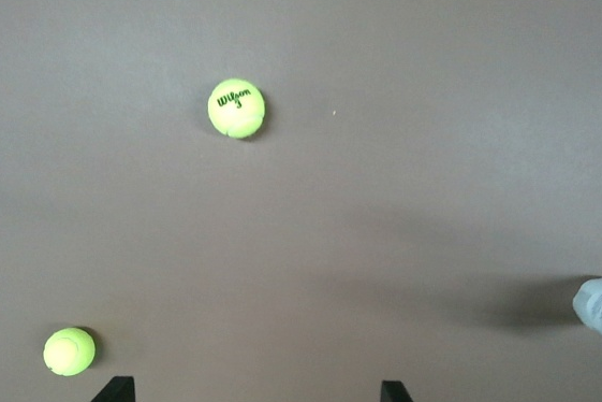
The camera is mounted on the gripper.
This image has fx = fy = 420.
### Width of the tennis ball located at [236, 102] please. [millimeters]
Probably around 66 millimeters.

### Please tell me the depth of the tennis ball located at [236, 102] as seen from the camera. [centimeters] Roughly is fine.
It's about 48 centimeters away.

